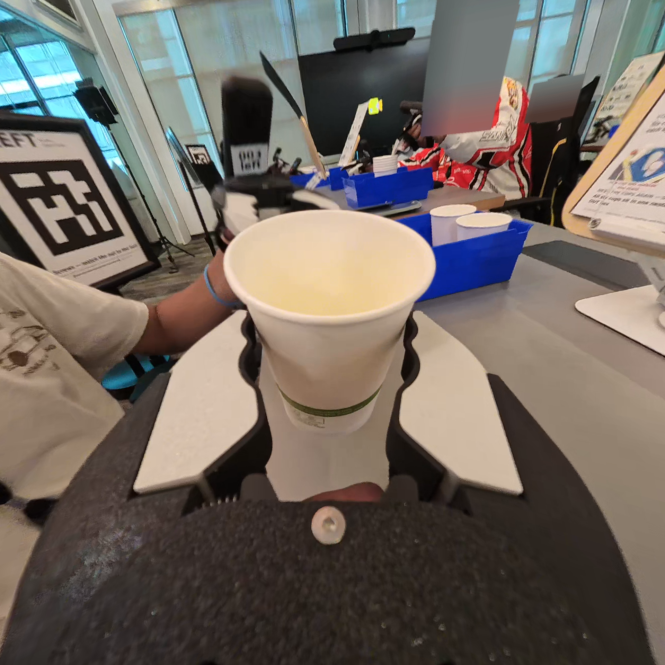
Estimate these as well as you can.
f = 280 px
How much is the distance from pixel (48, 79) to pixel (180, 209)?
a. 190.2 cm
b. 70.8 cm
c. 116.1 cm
a. 190.2 cm
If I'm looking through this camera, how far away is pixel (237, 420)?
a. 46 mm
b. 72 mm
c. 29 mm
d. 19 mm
b. 72 mm
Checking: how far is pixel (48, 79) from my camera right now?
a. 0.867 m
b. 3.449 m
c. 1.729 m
b. 3.449 m
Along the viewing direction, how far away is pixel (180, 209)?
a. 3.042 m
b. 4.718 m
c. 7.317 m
b. 4.718 m
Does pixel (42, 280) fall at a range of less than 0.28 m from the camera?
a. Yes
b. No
b. No
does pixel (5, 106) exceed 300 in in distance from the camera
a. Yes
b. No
b. No
